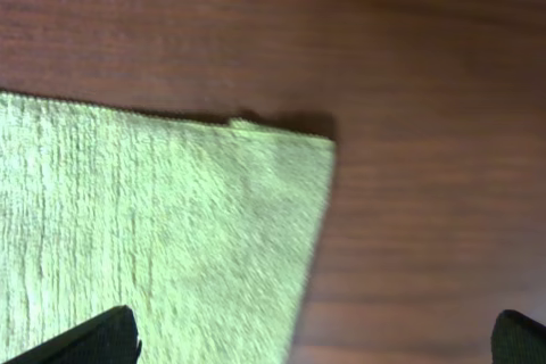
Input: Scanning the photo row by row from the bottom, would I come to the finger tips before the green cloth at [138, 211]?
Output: Yes.
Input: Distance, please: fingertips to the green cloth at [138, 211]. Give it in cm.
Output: About 12.5 cm.
